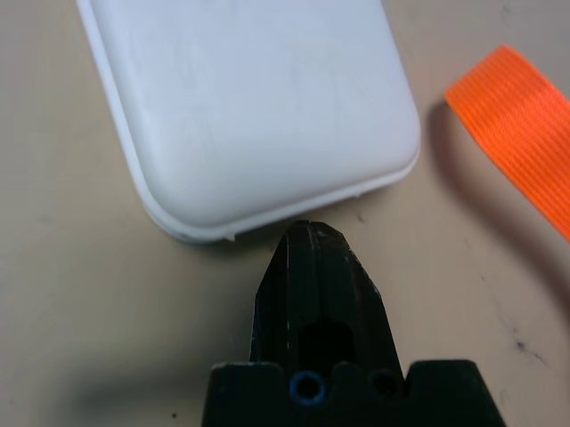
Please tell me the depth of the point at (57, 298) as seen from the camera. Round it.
10 centimetres

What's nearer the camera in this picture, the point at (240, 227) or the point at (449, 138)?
the point at (240, 227)

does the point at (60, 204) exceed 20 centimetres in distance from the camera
no

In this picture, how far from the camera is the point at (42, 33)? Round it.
10 centimetres

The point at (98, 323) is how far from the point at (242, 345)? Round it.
4 centimetres

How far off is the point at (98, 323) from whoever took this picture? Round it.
10 centimetres

